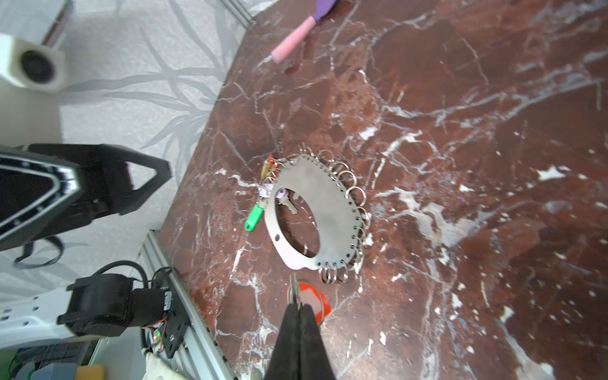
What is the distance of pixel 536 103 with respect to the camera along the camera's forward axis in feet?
0.566

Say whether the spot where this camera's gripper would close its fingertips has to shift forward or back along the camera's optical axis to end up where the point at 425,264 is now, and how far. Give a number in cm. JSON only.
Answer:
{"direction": "forward", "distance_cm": 9.2}

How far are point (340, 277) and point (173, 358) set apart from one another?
1.158 feet

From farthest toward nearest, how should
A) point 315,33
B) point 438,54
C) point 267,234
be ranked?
point 315,33 > point 267,234 > point 438,54

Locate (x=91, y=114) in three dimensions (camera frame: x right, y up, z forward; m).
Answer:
(-0.523, 0.185, 0.548)

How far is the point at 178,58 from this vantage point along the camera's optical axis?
0.644m

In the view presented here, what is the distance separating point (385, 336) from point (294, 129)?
0.956ft

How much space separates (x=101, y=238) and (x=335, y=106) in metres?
0.727

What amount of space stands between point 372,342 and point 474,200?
0.479ft

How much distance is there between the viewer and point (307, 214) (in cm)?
29.1

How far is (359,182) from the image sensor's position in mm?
253

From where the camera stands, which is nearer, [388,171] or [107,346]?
[388,171]

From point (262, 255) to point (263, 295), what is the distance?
0.172 ft

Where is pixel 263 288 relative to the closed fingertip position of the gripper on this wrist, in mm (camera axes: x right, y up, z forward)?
(-44, -76, 205)

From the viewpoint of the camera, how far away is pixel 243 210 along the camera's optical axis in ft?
1.272

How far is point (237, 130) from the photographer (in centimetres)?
50.2

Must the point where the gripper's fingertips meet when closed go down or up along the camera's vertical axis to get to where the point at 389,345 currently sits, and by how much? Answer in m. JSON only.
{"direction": "down", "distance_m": 0.075}

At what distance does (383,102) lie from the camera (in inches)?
10.46

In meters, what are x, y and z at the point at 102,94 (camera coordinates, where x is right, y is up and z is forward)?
(-0.501, 0.235, 0.553)

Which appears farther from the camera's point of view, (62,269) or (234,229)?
(62,269)

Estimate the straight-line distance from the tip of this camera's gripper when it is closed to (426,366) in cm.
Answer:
14.7

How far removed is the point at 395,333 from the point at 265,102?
42.7 cm

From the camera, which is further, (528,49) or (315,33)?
(315,33)

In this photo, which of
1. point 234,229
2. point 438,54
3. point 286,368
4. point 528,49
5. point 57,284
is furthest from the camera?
point 57,284

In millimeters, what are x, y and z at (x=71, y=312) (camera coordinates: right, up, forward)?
(-334, -167, 316)

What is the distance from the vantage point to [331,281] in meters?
0.239

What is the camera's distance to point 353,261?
9.01 inches
